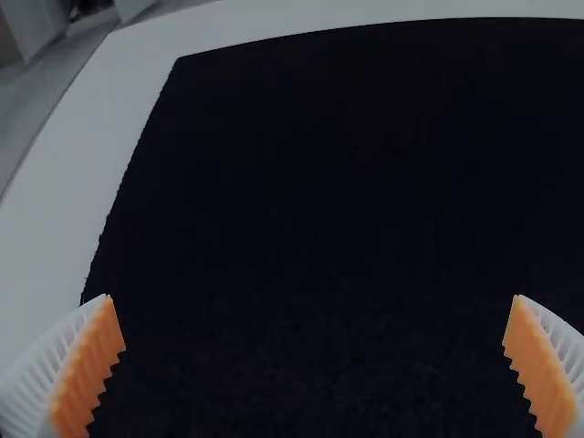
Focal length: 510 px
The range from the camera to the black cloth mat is 36 cm.
